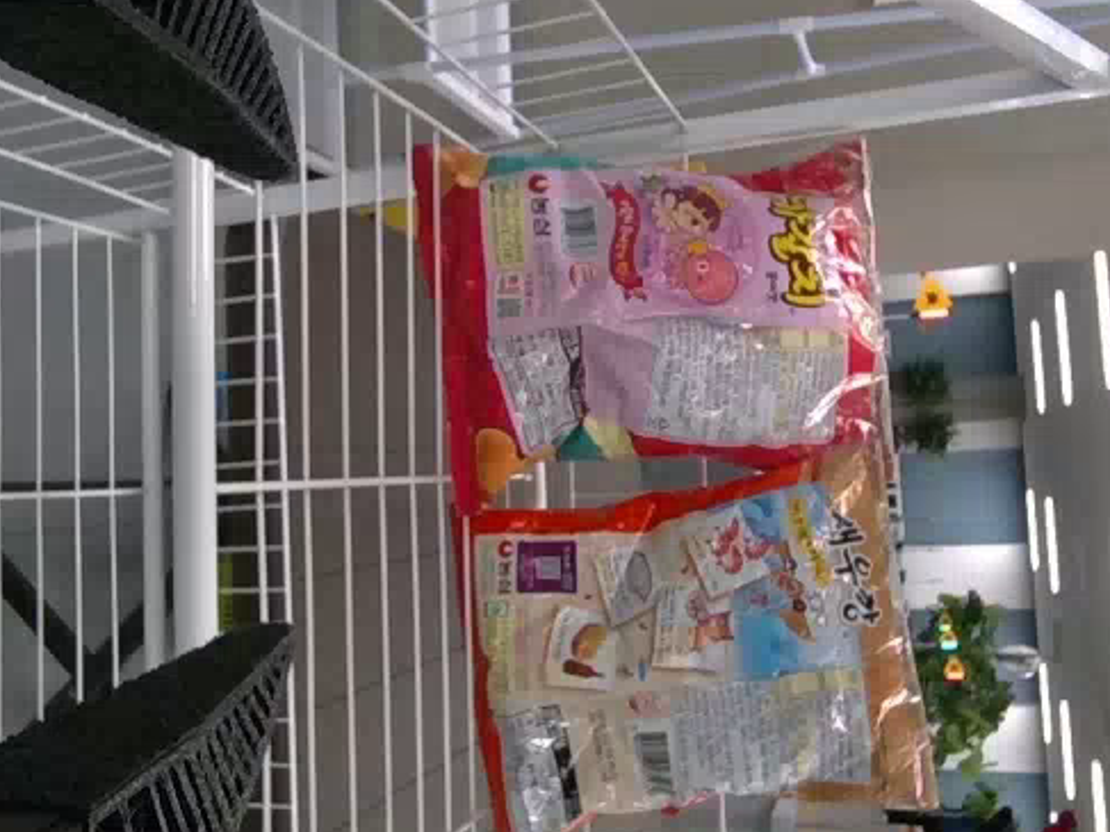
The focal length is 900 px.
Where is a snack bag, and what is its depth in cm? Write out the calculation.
Location: (684, 646)
Edge pixels: (476, 694), (906, 622)
Span in the image = √((906 - 476)² + (694 - 622)²) = 436 px
True span ≈ 20.1 cm
Depth = focal length × true span / span in the image = 900 × 20.1 / 436 = 41.5 cm
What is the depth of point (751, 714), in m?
0.40
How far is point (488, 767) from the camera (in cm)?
41.4
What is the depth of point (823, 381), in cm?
43.1
